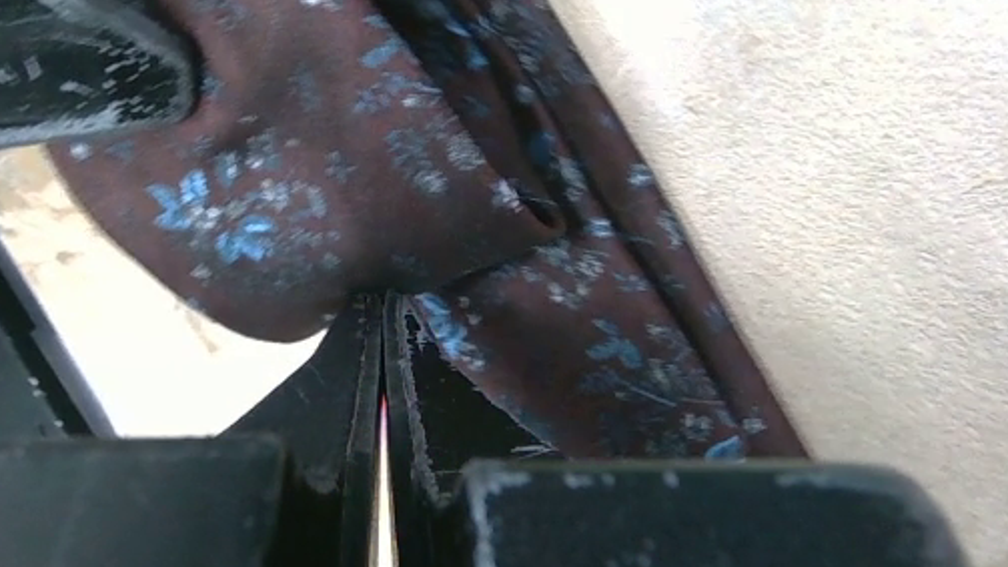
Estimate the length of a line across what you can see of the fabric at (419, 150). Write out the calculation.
Real size ~ 7.8 cm
Opposite edges: (201, 307), (570, 44)
Apparent size = sqrt((570 - 201)**2 + (307 - 44)**2) = 453 px
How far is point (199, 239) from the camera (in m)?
0.131
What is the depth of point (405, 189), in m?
0.116
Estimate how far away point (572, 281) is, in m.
0.132
